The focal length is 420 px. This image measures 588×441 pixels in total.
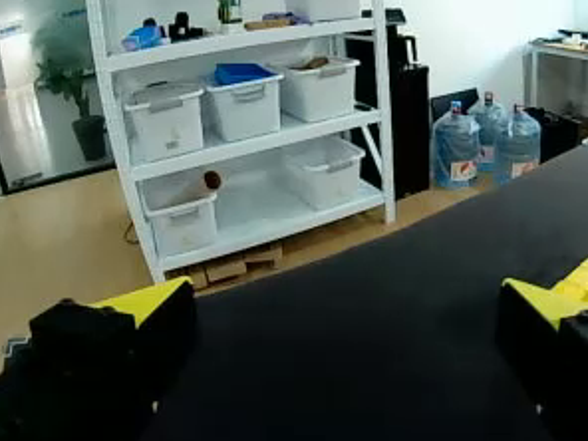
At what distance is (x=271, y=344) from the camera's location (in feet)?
1.49

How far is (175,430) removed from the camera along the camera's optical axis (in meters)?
0.36

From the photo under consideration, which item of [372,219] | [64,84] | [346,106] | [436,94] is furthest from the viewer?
[64,84]

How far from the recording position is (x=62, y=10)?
8.088 feet

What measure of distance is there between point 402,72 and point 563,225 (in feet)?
5.12

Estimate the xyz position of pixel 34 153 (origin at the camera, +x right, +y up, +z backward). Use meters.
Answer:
(-2.109, 0.413, -2.893)

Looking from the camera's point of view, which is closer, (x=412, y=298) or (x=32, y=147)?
(x=412, y=298)

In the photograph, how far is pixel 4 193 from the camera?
2.89 metres

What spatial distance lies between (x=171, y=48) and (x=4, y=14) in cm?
215.0

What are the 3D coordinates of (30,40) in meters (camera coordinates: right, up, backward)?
(-2.036, 1.198, -2.483)

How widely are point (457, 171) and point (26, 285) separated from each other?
7.844ft

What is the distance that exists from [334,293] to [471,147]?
6.271 ft

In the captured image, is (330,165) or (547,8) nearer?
(330,165)

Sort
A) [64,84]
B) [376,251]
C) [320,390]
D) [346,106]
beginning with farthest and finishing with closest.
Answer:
[64,84] → [346,106] → [376,251] → [320,390]

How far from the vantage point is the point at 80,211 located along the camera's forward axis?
252.7cm

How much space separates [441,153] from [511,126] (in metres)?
0.42

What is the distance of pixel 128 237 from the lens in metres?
2.19

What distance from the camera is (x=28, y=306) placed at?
1.68 m

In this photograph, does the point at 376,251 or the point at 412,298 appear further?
the point at 376,251

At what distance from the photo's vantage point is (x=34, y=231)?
2312 mm

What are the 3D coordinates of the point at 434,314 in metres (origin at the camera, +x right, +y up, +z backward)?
(0.156, -0.114, -0.457)

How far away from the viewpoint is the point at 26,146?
111.82 inches

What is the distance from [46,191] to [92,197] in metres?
0.53
